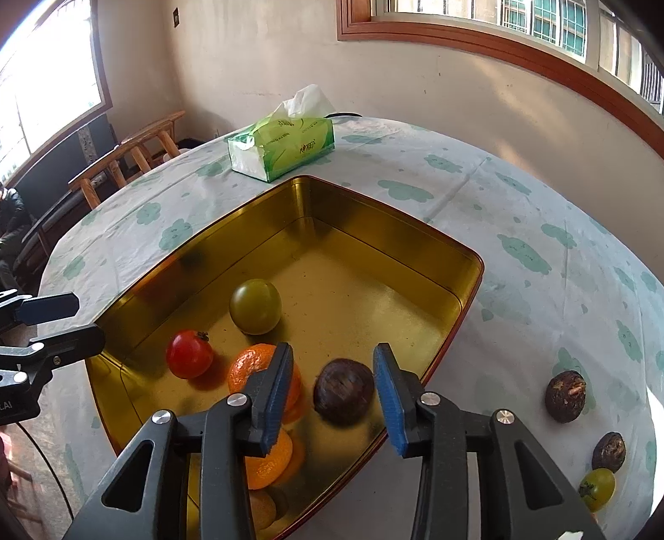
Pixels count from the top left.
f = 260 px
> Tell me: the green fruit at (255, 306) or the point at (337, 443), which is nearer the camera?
The point at (337, 443), I think.
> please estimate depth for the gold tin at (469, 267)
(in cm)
15.9 centimetres.
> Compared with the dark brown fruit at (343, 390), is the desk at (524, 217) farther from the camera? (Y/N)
Y.
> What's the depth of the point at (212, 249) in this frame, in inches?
7.6 inches or so.
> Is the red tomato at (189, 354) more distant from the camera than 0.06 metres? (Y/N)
Y.
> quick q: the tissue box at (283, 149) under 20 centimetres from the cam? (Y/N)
N.
